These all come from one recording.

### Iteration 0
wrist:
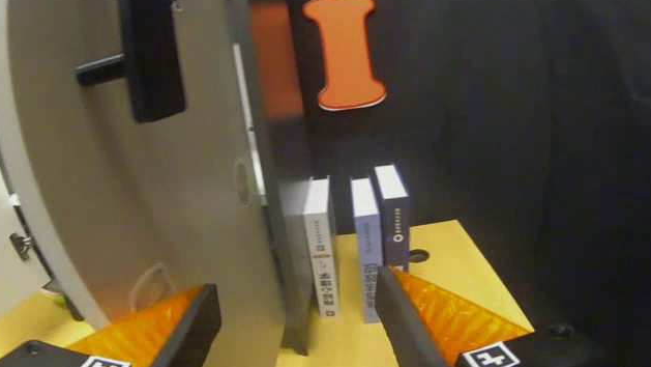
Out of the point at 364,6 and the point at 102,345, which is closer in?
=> the point at 102,345
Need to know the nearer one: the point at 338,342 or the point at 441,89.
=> the point at 338,342
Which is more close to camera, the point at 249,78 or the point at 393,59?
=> the point at 249,78

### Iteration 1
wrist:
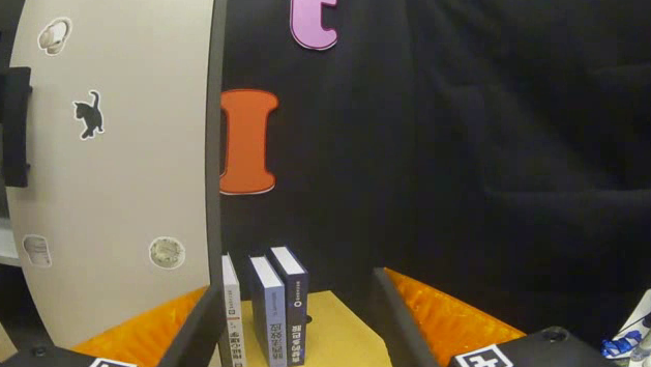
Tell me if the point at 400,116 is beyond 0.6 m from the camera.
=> yes

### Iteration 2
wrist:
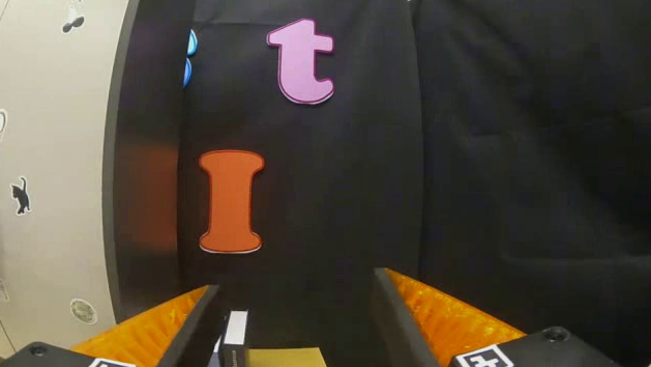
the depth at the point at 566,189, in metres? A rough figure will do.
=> 0.59 m
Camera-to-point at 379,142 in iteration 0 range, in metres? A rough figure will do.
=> 0.81 m
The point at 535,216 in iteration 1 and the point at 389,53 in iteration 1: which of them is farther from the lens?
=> the point at 389,53 in iteration 1
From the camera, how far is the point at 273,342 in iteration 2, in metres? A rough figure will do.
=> 0.89 m
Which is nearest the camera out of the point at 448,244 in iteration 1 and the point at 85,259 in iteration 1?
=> the point at 85,259 in iteration 1
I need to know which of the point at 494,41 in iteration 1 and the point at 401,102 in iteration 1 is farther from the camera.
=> the point at 401,102 in iteration 1
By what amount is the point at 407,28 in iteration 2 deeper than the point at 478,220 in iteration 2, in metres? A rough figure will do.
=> 0.13 m
